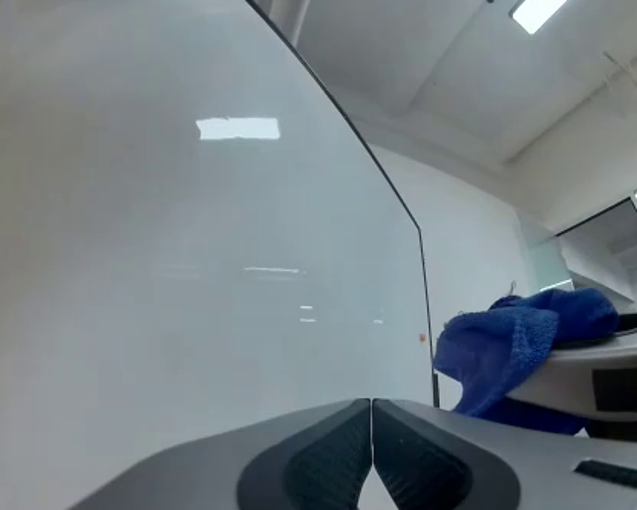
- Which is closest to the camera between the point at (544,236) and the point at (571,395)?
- The point at (571,395), I think.
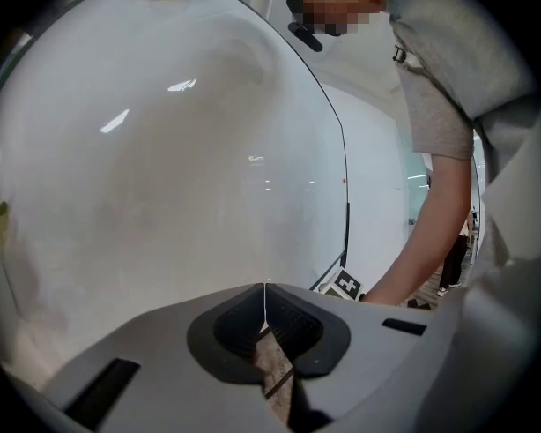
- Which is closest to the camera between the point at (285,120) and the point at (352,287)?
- The point at (352,287), I think.
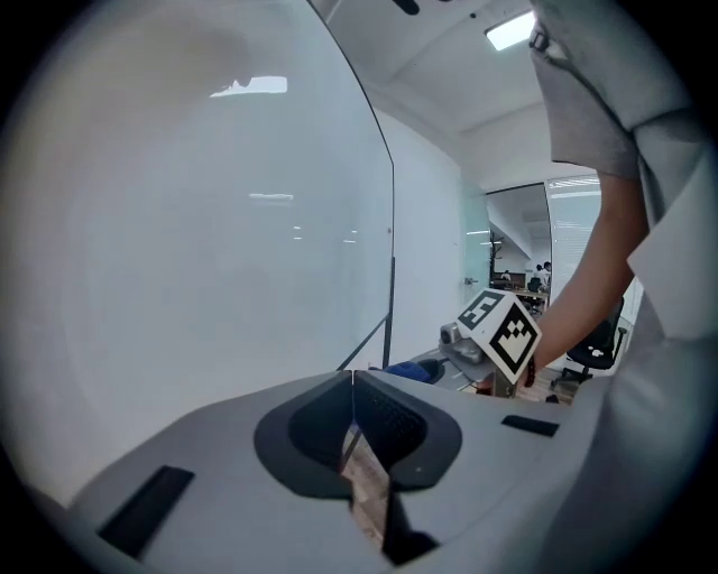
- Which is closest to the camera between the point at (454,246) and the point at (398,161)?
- The point at (398,161), I think.
